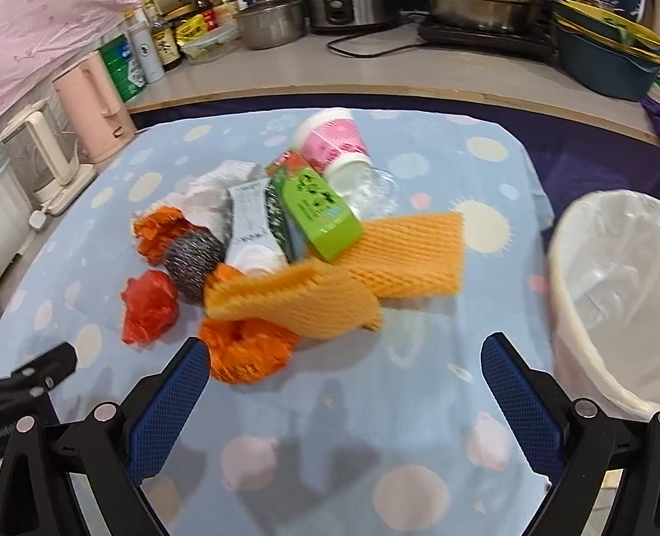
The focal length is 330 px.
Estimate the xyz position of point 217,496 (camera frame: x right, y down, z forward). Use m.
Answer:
(-0.080, 0.160, 0.185)

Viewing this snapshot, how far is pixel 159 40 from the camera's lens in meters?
0.708

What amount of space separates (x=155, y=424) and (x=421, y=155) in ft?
1.200

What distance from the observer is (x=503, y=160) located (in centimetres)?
34.7

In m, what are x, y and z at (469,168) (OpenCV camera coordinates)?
(0.155, -0.109, 0.339)

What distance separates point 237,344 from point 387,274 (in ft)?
0.379

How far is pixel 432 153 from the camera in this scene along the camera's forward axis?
1.188 ft

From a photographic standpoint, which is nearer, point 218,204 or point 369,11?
point 218,204

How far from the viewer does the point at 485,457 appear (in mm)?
180

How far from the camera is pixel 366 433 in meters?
0.204

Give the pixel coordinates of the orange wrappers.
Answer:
(248, 348)

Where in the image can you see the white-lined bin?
[642, 300]

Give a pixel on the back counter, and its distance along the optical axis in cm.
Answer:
[400, 62], 49.3 cm

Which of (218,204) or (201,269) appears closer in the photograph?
(201,269)

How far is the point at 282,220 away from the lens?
0.277 m

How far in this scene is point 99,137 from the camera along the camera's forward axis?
1.905 ft

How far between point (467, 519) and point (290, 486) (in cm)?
11.8

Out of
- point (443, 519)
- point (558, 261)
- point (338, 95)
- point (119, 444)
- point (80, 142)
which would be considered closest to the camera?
point (119, 444)

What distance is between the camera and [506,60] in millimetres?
468

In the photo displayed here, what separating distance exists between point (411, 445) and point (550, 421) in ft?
0.503

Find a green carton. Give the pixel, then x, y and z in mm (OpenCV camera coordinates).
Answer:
[321, 208], at (-7, -47, 263)

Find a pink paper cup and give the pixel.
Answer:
[338,143]
